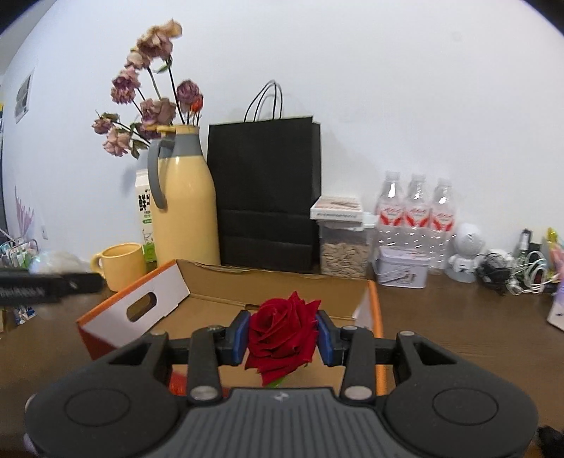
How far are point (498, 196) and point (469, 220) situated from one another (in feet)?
0.352

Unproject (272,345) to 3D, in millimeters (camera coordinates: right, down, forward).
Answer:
(-5, 44, 123)

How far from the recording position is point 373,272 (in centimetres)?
54.0

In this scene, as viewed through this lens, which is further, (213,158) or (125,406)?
(213,158)

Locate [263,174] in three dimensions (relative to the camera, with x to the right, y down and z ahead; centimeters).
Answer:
(-4.0, -16.7, 53.0)

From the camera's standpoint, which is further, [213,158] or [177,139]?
[213,158]

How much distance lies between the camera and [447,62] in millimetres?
408

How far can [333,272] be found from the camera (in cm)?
53.4

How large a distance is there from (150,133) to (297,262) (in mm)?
434

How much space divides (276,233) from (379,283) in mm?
239

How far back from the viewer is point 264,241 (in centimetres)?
56.9

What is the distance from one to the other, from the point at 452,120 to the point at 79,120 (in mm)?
1354

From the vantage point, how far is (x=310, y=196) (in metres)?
0.505

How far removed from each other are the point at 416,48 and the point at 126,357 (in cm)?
73.7

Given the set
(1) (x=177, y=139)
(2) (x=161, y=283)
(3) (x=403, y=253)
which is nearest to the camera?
(2) (x=161, y=283)

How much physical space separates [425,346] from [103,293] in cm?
55.9

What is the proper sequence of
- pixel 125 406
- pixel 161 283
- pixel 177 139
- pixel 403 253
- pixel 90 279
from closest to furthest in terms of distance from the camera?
pixel 125 406
pixel 90 279
pixel 161 283
pixel 177 139
pixel 403 253

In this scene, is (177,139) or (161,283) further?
(177,139)

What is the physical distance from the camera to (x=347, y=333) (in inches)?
3.88

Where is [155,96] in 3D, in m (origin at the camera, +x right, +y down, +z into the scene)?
(-0.401, -0.496, 0.642)

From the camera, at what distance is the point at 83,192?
872 mm

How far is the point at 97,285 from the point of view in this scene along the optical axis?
159mm

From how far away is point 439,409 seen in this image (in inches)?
1.72
